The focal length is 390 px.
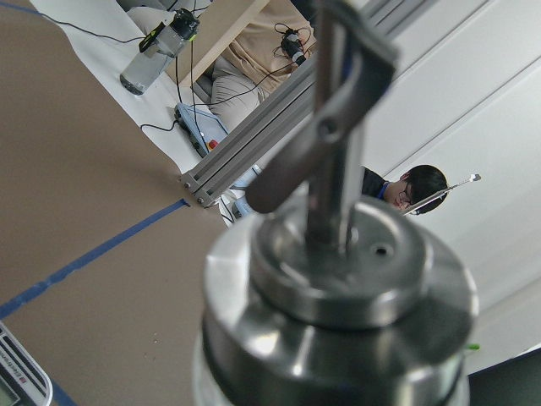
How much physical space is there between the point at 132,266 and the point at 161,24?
68.4cm

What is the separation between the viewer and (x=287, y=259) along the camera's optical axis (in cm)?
12.5

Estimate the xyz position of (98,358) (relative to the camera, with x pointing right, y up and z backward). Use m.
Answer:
(-0.152, -0.137, -0.343)

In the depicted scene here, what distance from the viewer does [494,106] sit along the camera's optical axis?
2.27 metres

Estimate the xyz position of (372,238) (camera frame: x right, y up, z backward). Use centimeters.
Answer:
(3.4, -1.3, -13.1)

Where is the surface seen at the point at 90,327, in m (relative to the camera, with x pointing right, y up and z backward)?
(-0.165, -0.115, -0.356)

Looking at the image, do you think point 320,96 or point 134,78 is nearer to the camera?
point 320,96

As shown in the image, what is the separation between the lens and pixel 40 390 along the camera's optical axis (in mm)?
273

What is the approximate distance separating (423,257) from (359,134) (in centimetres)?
4.5

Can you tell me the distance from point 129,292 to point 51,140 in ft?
0.71

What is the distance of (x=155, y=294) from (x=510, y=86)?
96.43 inches

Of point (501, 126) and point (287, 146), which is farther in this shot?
point (501, 126)

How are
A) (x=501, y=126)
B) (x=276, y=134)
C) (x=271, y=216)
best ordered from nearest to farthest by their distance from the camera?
(x=271, y=216) < (x=276, y=134) < (x=501, y=126)

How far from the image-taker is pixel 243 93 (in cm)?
153.8

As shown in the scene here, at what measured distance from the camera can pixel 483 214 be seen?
2430 mm

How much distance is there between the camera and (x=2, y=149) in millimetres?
413

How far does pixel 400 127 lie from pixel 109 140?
2.14m

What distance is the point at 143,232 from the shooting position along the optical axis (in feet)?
1.64

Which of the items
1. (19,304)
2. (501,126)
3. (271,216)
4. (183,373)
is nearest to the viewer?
(271,216)

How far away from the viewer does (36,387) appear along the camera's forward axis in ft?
0.89

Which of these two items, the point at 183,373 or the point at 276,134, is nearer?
the point at 183,373

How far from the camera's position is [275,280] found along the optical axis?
0.394ft

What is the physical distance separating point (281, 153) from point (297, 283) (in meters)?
0.04
